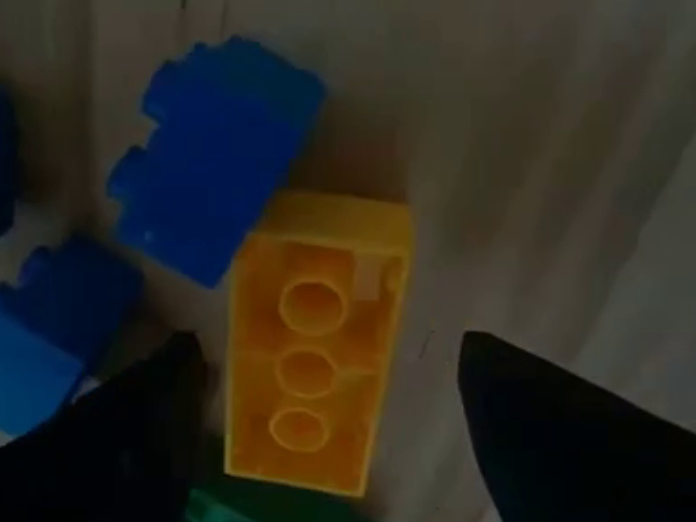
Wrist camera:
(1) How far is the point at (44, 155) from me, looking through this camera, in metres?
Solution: 0.123 metres.
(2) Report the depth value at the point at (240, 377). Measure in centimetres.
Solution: 12.0 centimetres.
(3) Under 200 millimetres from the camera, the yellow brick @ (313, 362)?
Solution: Yes.
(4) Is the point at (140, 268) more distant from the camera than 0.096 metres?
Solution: Yes.
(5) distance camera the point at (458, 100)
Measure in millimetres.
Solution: 111 millimetres.
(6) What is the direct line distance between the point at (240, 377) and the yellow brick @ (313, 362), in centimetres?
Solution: 1.6 centimetres.
